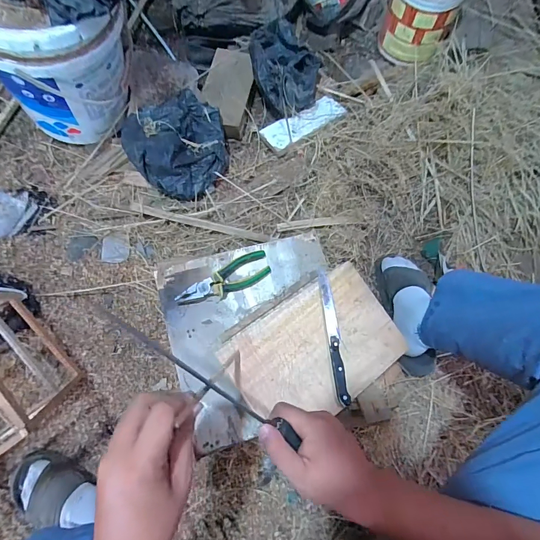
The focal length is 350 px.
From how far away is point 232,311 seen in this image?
60.5cm

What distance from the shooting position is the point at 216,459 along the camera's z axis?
0.682m

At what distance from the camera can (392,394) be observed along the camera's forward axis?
0.719 metres

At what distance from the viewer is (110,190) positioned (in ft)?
2.942

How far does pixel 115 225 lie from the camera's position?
820 mm

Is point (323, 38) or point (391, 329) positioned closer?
point (391, 329)

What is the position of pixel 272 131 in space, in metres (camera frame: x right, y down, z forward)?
(0.005, -0.356, 0.902)

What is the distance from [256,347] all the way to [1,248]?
24.86 inches

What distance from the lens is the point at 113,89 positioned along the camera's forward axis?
2.628 ft

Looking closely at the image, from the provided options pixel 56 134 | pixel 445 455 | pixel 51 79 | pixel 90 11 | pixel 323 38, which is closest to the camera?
pixel 90 11

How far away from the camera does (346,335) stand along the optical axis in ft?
1.967

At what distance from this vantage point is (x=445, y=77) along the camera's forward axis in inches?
33.43

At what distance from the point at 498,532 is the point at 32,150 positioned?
1.154 meters

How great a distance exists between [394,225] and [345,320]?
40.2 centimetres

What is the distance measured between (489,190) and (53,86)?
96.0 cm

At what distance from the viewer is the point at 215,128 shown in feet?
2.792

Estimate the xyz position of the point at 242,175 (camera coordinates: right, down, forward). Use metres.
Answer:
(-0.072, -0.245, 0.907)

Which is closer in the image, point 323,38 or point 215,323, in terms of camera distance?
point 215,323

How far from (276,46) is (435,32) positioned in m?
0.403

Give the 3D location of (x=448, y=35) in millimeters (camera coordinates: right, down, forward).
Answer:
(458, -602, 900)

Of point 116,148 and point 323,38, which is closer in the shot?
point 116,148

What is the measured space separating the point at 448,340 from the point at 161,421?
517 millimetres

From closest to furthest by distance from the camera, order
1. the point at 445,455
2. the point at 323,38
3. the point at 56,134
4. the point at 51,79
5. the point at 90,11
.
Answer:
the point at 90,11 → the point at 51,79 → the point at 445,455 → the point at 56,134 → the point at 323,38
